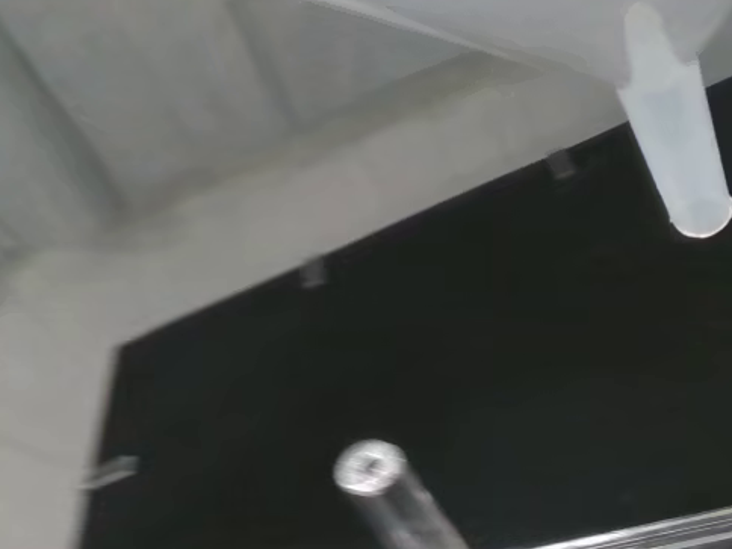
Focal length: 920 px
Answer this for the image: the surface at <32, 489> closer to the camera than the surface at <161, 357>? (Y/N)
N
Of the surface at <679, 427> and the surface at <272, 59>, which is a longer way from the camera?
The surface at <272, 59>
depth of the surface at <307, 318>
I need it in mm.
About 810 millimetres
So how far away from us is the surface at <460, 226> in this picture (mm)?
About 815 millimetres
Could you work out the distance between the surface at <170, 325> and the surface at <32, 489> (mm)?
About 434 millimetres
